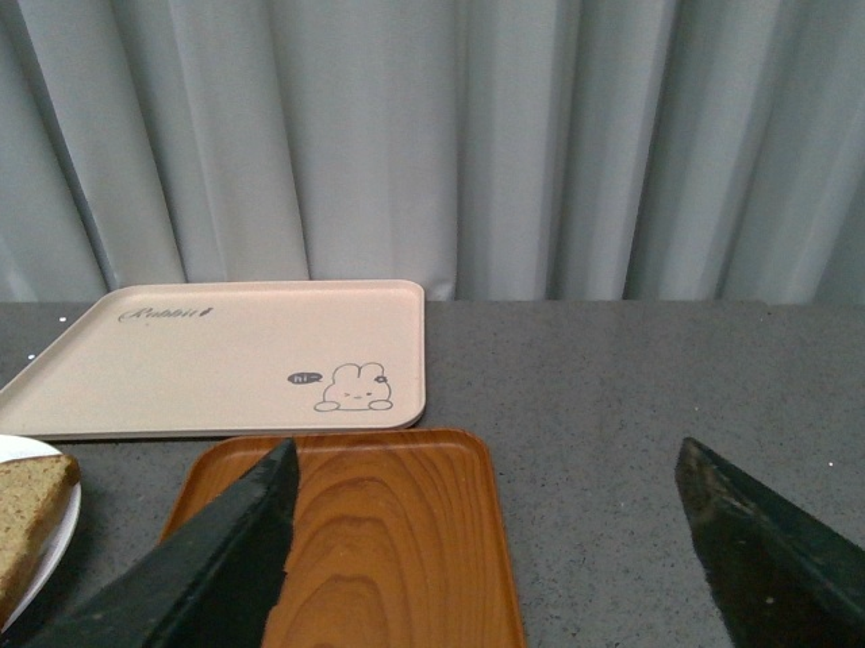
Wrist-cam up/down from the gripper's centerline toward the wood-grain tray at column 398, row 563	Down
claw tip to the plate at column 14, row 446 distance	44.0 centimetres
end effector advance needed to reach the wood-grain tray at column 398, row 563	14.4 centimetres
